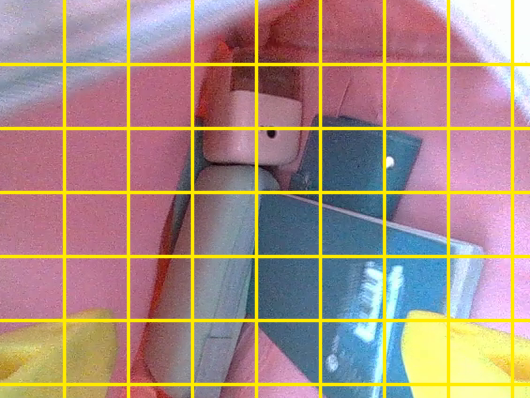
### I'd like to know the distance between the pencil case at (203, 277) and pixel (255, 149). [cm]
It's about 9.5 centimeters.

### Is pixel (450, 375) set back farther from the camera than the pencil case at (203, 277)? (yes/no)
No.

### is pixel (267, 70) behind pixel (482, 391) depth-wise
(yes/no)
Yes.

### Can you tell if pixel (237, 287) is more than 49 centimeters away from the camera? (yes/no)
No.

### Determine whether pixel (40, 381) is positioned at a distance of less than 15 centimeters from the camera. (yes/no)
Yes.

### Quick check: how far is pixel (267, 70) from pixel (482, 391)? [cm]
Approximately 23.0 centimeters.

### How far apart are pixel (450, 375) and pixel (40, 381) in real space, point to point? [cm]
The distance is about 7.6 centimeters.

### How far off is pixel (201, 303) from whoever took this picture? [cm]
About 25.4 centimeters from the camera.

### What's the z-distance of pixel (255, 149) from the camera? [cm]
That's 25.1 centimeters.

